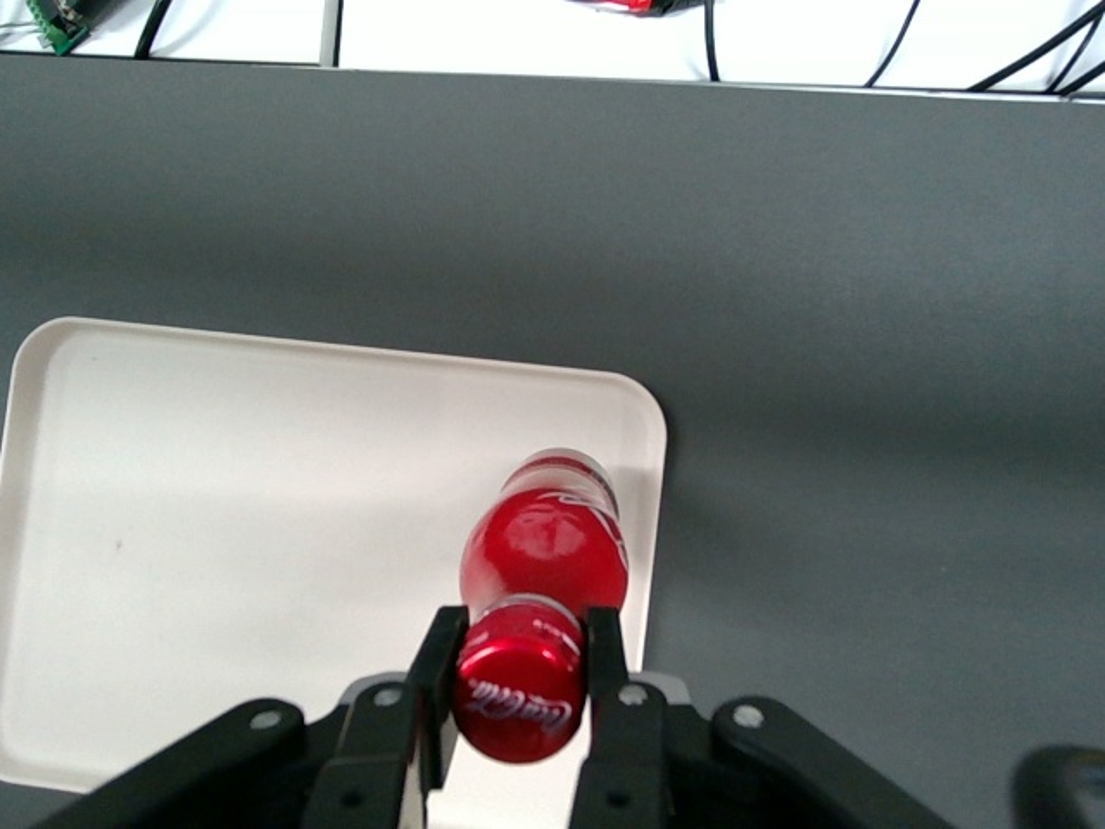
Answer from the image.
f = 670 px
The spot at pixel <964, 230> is 0.0 centimetres above the work surface.
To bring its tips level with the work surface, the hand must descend 21.3 centimetres.
